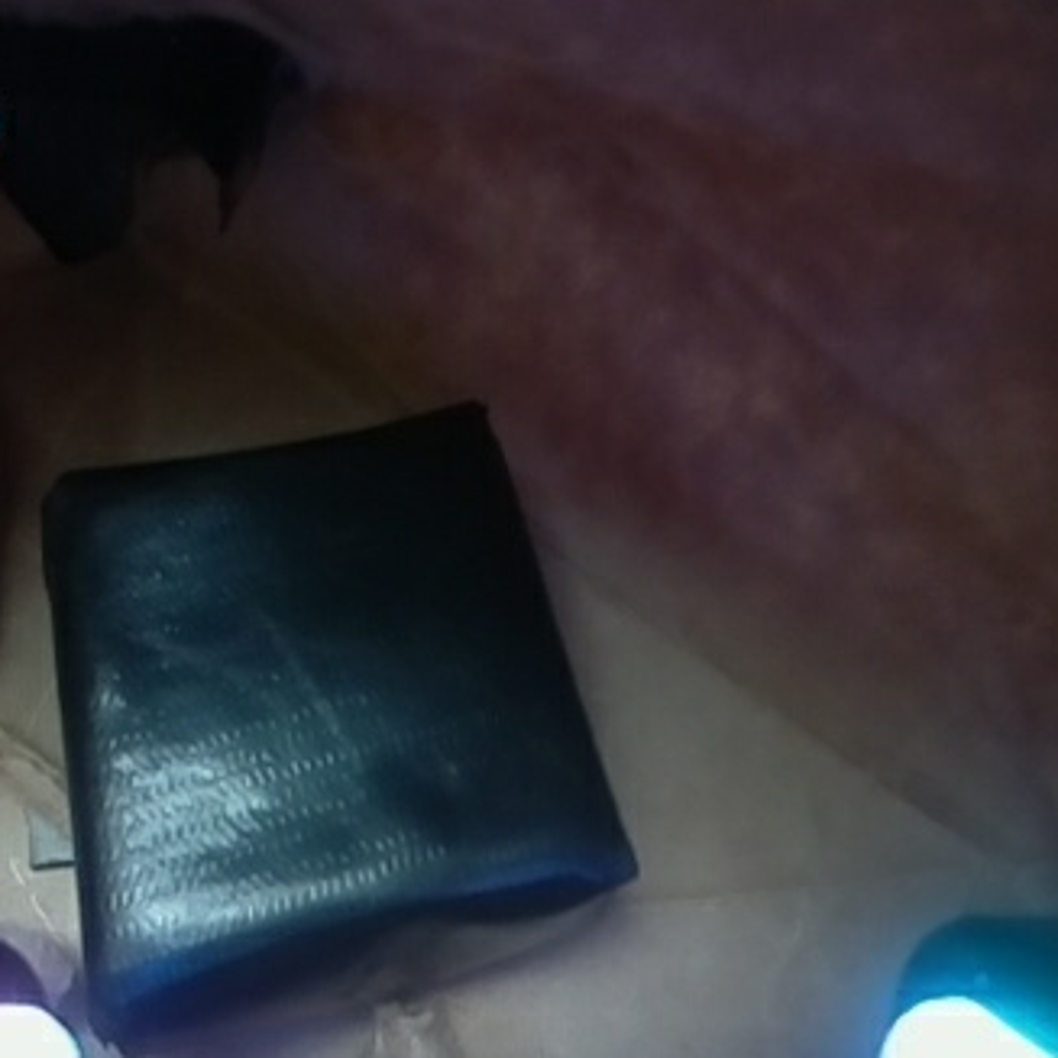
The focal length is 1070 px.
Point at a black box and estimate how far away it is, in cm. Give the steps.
Location: (321, 700)
Edge pixels: (68, 773), (554, 615)
Span in pixels = √((554 - 68)² + (773 - 615)²) = 511 px
True span ≈ 4.3 cm
Distance = focal length × true span / span in pixels = 1070 × 4.3 / 511 = 9.0 cm
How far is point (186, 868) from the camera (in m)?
0.082
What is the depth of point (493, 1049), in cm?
9.8
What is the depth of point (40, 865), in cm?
9.9
